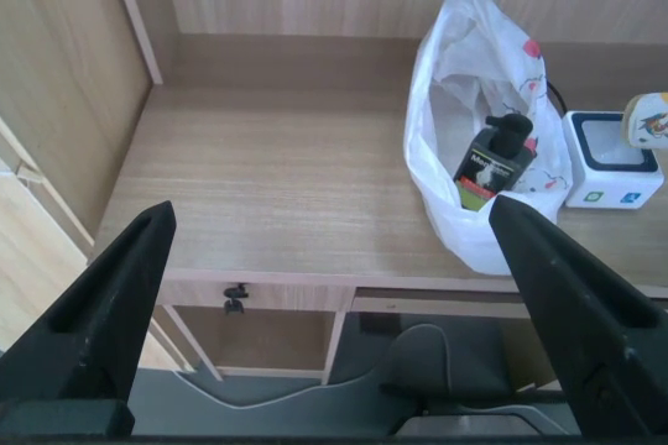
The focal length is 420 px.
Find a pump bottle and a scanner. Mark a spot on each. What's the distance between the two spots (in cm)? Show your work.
Pump bottle: pixel (491, 156), depth ≈ 43.1 cm
Scanner: pixel (606, 179), depth ≈ 46.9 cm
Gap in the image plane ≈ 15.3 cm
Depth gap = 46.9 - 43.1 = 3.8 cm
Total distance = √(gap in the image plane² + depth gap²) = √(15.3² + 3.8²) = 15.8 cm
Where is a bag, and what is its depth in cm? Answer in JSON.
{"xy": [449, 197], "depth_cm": 38.3}
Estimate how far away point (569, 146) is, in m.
0.500
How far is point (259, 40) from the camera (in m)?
0.705
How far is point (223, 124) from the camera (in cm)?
59.1
